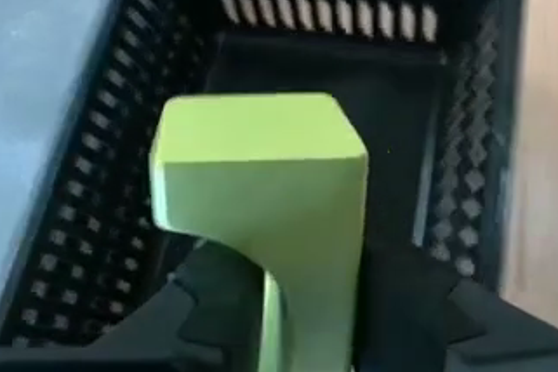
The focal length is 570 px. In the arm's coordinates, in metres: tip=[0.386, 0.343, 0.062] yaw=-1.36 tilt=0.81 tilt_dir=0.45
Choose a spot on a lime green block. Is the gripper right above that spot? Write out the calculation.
Lime green block: at (266, 193)
Where the gripper would land: (304, 235)
Offset right in the image ≈ 0.000 m
Offset up in the image ≈ -0.004 m
Image right, in the arm's axes = (cos(yaw), sin(yaw)) = (cos(-1.36), sin(-1.36)) = (0.209, -0.978)
Image up, in the arm's axes = (-sin(yaw), cos(yaw)) = (0.978, 0.209)
Move = offset right × image right + offset up × image up = 0.000 × (0.209, -0.978) + (-0.004) × (0.978, 0.209) = (-0.004, -0.001) m
Goal = tip + move = (0.386, 0.343) + (-0.004, -0.001) = (0.382, 0.342) m
Length of the move = √((-0.004)² + (-0.001)²) = 0.004 m
Lined up (within 0.02 m)? 0.004 < 0.02, so yes
